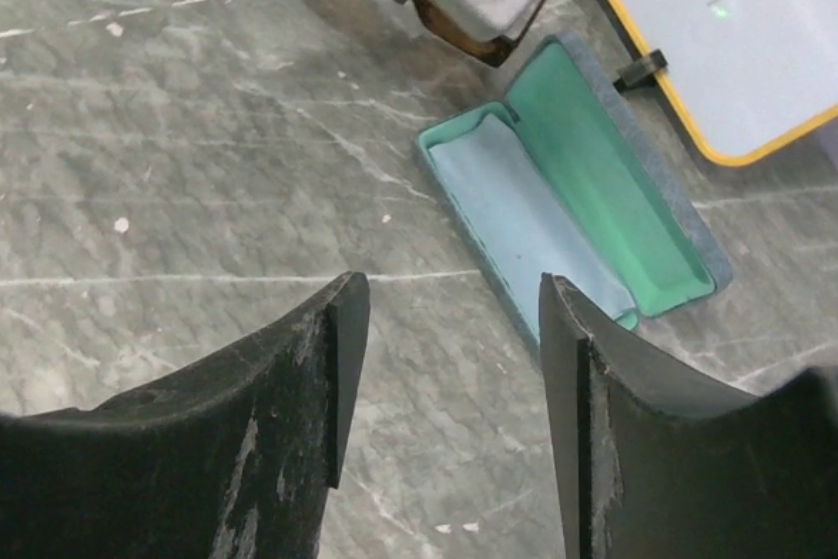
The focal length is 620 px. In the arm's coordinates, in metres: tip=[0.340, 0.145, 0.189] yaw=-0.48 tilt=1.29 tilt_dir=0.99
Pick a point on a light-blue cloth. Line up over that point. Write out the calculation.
Light-blue cloth: at (530, 237)
Going straight down, the gripper lands at: (341, 385)
Offset right in the image: about 0.101 m
Offset up in the image: about 0.088 m
Image right, in the arm's axes = (cos(yaw), sin(yaw)) = (cos(-0.48), sin(-0.48)) = (0.887, -0.462)
Image up, in the arm's axes = (-sin(yaw), cos(yaw)) = (0.462, 0.887)
Move = offset right * image right + offset up * image up = 0.101 * (0.887, -0.462) + 0.088 * (0.462, 0.887) = (0.130, 0.031) m
New position = tip + move = (0.340, 0.145) + (0.130, 0.031) = (0.470, 0.176) m
Length of the move = sqrt(0.130^2 + 0.031^2) = 0.134 m
Lined up before the move (within 0.02 m)? 0.134 >= 0.02, so no
